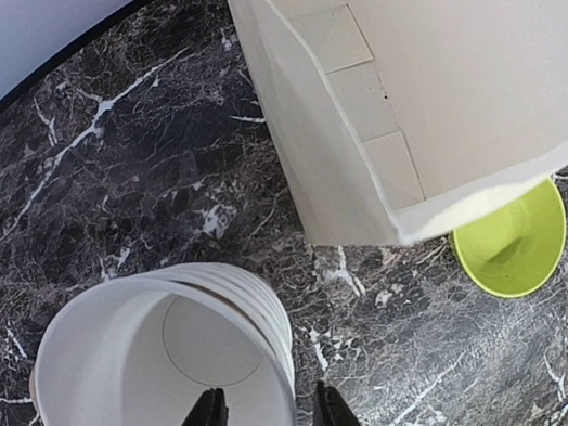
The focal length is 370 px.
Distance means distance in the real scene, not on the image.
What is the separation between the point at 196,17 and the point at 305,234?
24.0 cm

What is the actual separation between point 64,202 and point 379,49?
33.9 cm

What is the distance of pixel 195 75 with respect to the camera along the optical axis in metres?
0.33

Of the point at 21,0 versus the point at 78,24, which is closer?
the point at 21,0

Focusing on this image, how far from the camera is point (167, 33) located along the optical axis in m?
0.33

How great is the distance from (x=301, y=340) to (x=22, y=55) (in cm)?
41.9

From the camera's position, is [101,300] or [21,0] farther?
[21,0]

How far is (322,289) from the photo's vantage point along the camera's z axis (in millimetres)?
309

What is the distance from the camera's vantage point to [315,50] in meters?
0.32

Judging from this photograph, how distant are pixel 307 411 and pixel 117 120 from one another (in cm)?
32.4

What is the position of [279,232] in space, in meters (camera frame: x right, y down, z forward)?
(-0.004, 0.016, 0.314)

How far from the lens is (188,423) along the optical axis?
0.233 ft

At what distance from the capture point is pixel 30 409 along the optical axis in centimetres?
31.0

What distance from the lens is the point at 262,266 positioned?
1.026 feet

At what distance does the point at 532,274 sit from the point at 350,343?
0.17 m

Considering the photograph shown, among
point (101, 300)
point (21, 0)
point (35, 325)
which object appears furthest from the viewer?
point (35, 325)

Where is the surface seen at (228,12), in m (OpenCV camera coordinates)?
(-0.053, -0.200, 0.331)

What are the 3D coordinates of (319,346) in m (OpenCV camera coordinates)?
(0.031, 0.114, 0.306)

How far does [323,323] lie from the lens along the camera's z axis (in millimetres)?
307

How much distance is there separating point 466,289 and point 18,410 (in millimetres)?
494

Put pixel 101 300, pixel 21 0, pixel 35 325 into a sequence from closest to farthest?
pixel 101 300, pixel 21 0, pixel 35 325

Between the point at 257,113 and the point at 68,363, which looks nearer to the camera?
the point at 68,363

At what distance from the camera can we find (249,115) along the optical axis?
12.71 inches
